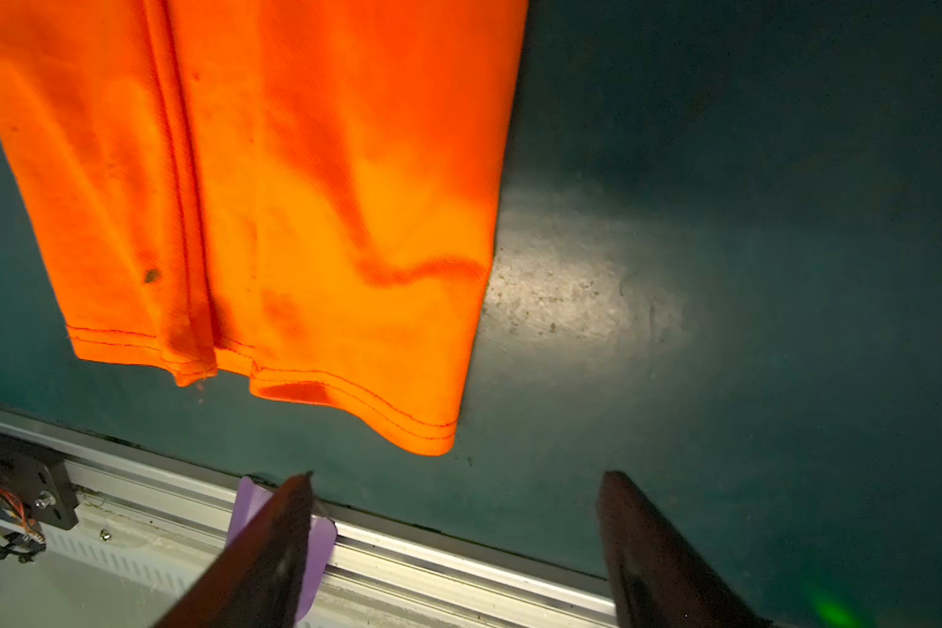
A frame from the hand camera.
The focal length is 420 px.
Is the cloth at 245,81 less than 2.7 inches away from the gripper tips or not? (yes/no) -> no
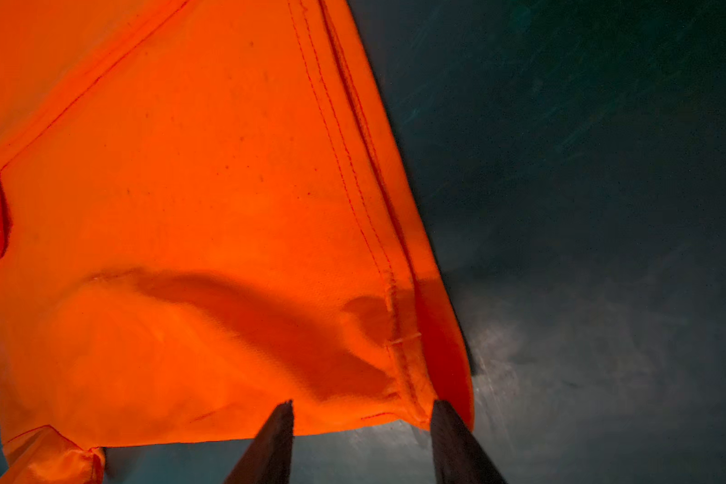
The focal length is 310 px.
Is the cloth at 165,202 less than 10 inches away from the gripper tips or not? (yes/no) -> yes
